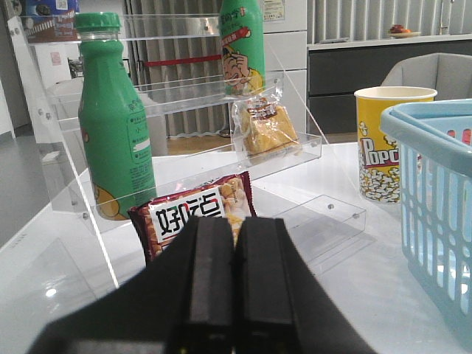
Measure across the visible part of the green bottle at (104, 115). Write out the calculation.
Real size ≈ 6.3 cm
Edge pixels: (79, 120), (144, 109)
Apparent size = √((144 - 79)² + (120 - 109)²) = 66 px
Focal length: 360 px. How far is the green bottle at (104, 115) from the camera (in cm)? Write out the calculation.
Distance = focal length × real size / apparent size = 360 × 6.3 / 66 = 34.4 cm
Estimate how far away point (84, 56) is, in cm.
34.3
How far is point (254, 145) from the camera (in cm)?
49.8
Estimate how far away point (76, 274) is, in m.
0.467
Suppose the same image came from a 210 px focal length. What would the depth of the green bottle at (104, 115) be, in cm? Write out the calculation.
Distance = focal length × real size / apparent size = 210 × 6.3 / 66 = 20.0 cm
